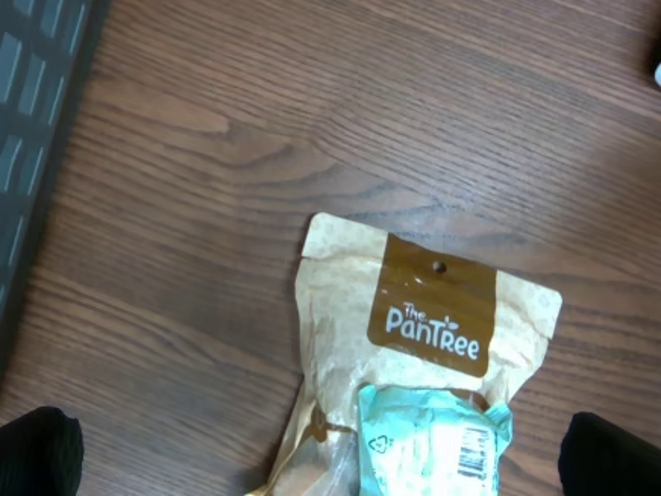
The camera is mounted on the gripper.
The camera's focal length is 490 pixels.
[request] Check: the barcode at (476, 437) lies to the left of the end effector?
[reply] No.
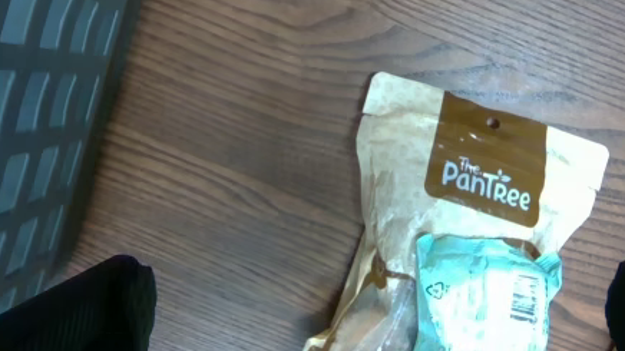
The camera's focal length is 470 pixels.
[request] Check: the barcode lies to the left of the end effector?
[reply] No.
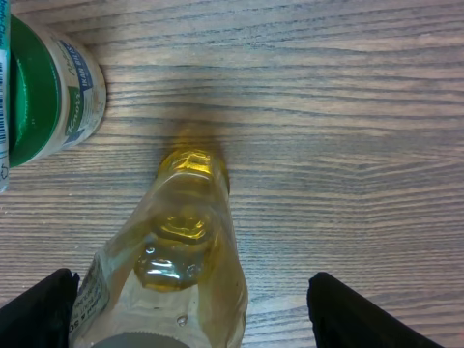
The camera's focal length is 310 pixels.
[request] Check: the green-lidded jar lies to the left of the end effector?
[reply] Yes.
